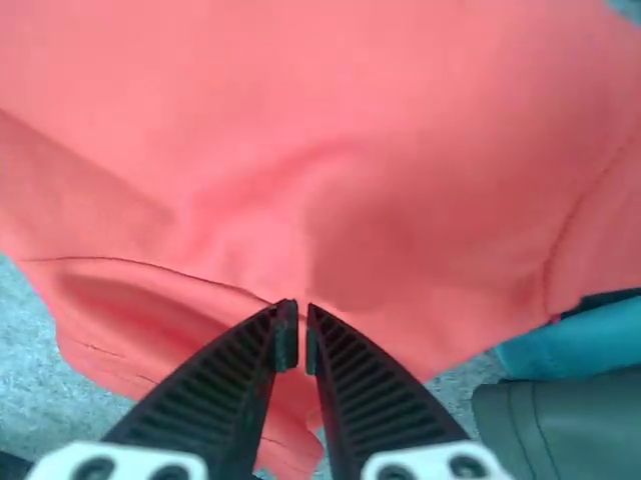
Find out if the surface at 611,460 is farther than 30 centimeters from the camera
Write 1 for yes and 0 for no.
0
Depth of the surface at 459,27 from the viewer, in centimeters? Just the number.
11.8
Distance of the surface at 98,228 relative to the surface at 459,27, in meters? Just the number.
0.122
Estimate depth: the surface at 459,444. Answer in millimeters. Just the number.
80
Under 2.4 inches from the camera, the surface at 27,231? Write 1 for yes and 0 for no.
0
